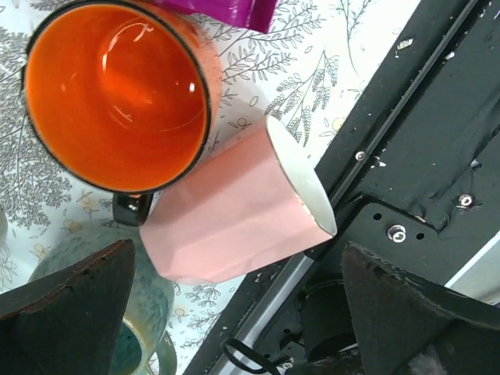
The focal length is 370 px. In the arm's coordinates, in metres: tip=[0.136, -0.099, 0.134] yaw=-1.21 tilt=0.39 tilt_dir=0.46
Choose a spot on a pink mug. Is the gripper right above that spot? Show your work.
Pink mug: pixel (245, 213)
Going straight down, the gripper lands at: (240, 186)
Offset right in the image ~ 0.003 m
Offset up in the image ~ -0.014 m
Image right, in the arm's axes = (cos(yaw), sin(yaw)) = (cos(-1.21), sin(-1.21)) = (0.353, -0.936)
Image up, in the arm's axes = (-sin(yaw), cos(yaw)) = (0.936, 0.353)
Move = offset right * image right + offset up * image up = 0.003 * (0.353, -0.936) + (-0.014) * (0.936, 0.353) = (-0.012, -0.008) m
Target = tip + move = (0.136, -0.099) + (-0.012, -0.008) = (0.124, -0.107) m
Length of the move = sqrt((-0.012)**2 + (-0.008)**2) = 0.014 m
Lined up (within 0.02 m)? 0.014 < 0.02, so yes
